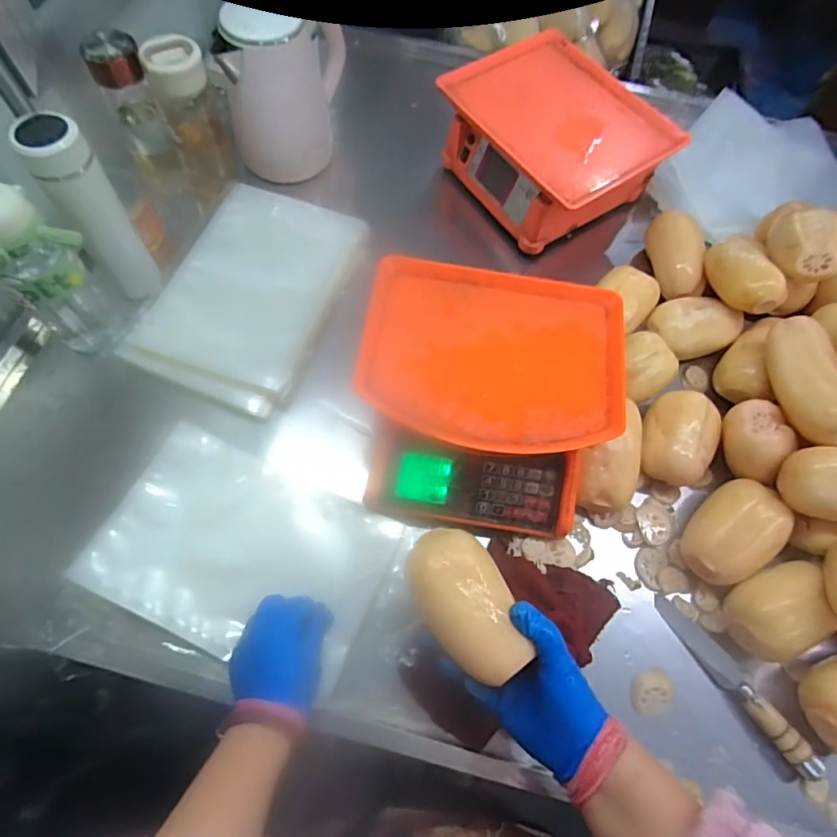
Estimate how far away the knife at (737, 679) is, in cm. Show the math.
Edges: (656, 595), (823, 779)
Physical size parallel to the image plane ≈ 26.8 cm
Size in pixels = √((823 - 656)² + (779 - 595)²) = 248 px
Focal length ≈ 510 px
Depth = focal length × physical size / size in pixels = 510 × 26.8 / 248 = 55.1 cm
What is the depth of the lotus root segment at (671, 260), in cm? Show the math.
Edges: (673, 210), (673, 299)
Physical size parallel to the image plane ≈ 12.9 cm
Size in pixels = 299 - 210 = 89 px
Depth = focal length × physical size / size in pixels = 510 × 12.9 / 89 = 73.9 cm
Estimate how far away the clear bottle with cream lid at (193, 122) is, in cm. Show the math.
Edges: (154, 36), (217, 204)
Physical size parallel to the image plane ≈ 24.7 cm
Size in pixels = √((217 - 154)² + (204 - 36)²) = 179 px
Depth = focal length × physical size / size in pixels = 510 × 24.7 / 179 = 70.4 cm
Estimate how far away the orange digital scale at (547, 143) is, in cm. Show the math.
Edges: (476, 59), (614, 209)
Physical size parallel to the image plane ≈ 31.2 cm
Size in pixels = √((614 - 476)² + (209 - 59)²) = 204 px
Depth = focal length × physical size / size in pixels = 510 × 31.2 / 204 = 78.0 cm
